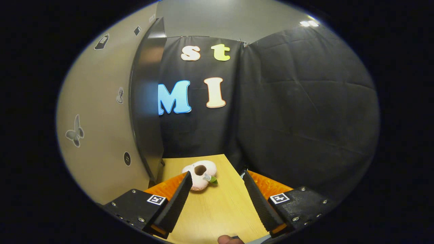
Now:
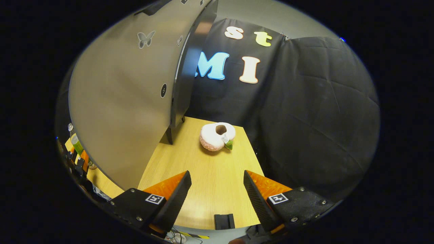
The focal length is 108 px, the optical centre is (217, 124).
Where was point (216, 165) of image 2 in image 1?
[207, 201]
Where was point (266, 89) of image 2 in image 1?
[237, 109]
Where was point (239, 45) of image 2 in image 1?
[198, 67]
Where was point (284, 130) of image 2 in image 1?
[266, 145]
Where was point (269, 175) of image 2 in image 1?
hidden
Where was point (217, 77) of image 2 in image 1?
[184, 110]
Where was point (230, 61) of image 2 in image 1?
[192, 88]
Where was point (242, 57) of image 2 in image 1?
[204, 80]
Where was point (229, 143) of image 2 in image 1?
[212, 180]
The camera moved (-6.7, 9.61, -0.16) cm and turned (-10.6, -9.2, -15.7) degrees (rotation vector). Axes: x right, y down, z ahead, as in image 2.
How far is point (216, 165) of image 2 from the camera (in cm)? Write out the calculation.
Match in image 1: (207, 201)
Lens distortion: too large to triangulate
Estimated depth ≈ 41.3 cm
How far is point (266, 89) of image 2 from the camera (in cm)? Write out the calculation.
Match in image 1: (237, 109)
Lens distortion: too large to triangulate
Estimated depth ≈ 85.8 cm
